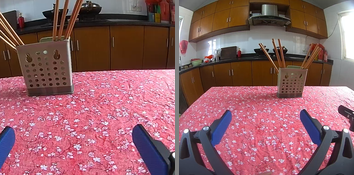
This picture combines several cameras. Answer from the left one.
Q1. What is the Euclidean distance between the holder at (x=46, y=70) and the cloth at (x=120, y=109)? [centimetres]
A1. 19.7

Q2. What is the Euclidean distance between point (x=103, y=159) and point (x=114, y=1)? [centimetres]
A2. 207.3

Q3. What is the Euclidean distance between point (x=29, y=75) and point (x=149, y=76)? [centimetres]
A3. 38.4

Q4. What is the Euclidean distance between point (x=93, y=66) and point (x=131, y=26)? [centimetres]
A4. 62.3

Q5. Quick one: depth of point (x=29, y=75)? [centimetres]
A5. 34.3

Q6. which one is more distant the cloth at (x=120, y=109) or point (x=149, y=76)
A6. point (x=149, y=76)

